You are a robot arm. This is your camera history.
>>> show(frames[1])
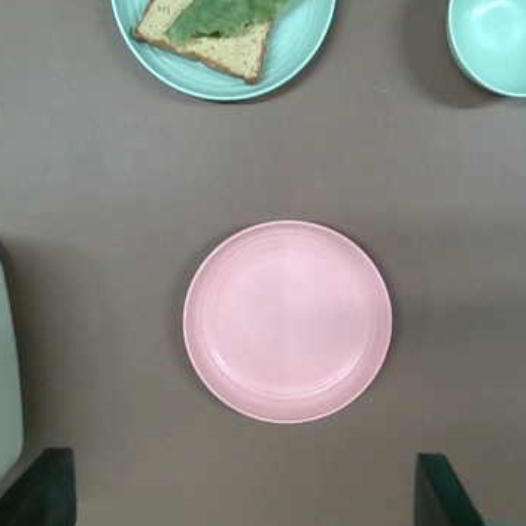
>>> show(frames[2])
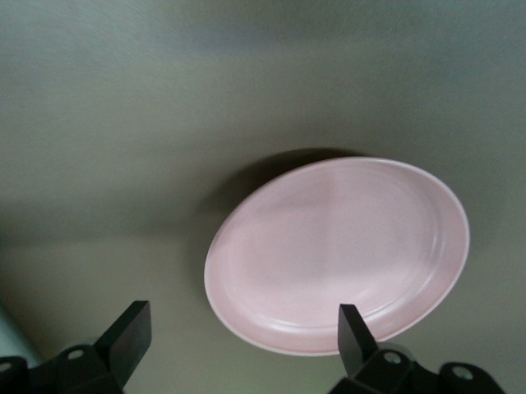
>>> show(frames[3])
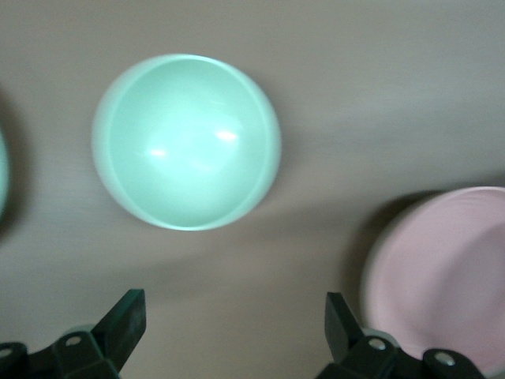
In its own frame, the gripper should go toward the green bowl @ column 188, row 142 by 5.0 cm to the left and 9.7 cm up.
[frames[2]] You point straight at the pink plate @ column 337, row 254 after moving 6.7 cm to the right and 1.1 cm up.
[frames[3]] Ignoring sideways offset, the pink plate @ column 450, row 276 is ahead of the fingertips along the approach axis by 14.0 cm.
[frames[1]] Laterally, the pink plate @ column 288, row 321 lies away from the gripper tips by 1.4 cm to the right.
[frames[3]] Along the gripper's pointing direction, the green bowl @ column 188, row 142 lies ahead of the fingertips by 11.9 cm.
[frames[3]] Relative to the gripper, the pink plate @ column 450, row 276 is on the right.
